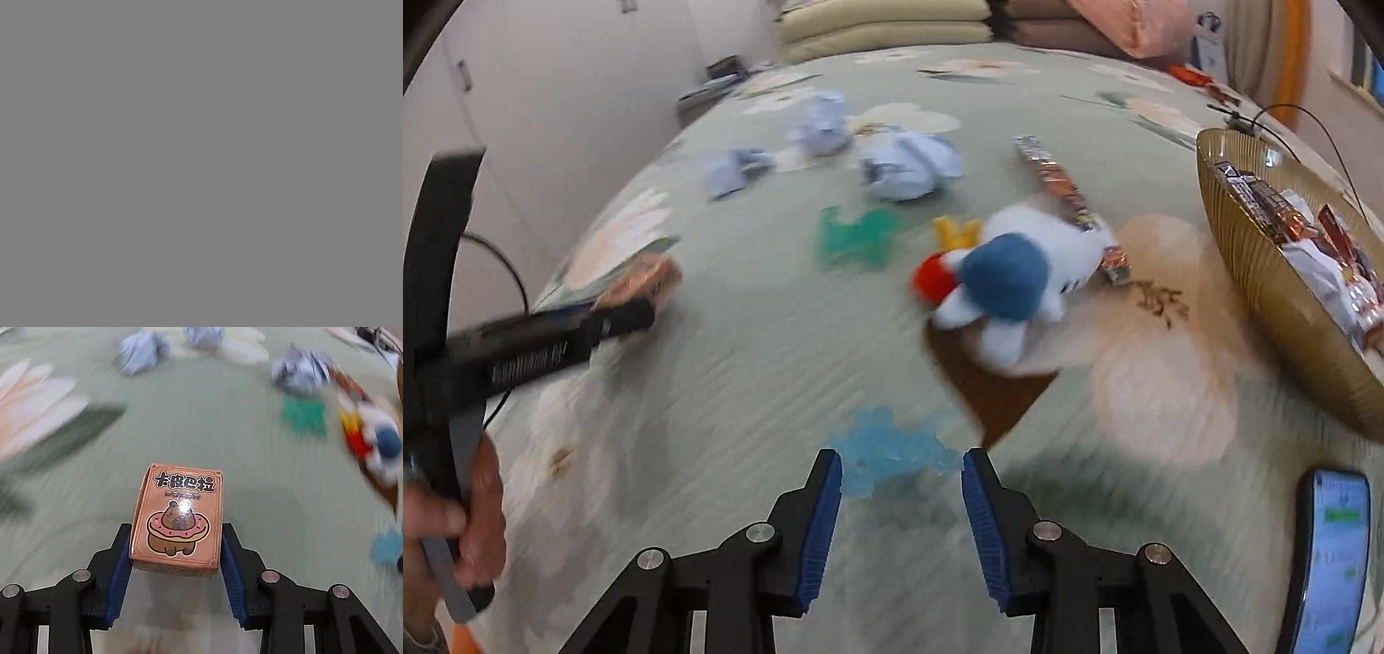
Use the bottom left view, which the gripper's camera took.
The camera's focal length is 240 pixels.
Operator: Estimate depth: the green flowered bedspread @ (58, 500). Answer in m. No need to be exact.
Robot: around 0.14 meters
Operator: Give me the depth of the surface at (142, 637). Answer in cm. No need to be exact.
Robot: around 11 centimeters
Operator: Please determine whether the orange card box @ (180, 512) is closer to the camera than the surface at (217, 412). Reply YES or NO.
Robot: YES
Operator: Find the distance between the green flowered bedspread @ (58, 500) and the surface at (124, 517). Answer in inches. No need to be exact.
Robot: around 2 inches
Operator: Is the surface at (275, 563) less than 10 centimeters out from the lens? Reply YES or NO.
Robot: NO
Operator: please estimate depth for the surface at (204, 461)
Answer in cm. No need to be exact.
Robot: around 17 centimeters
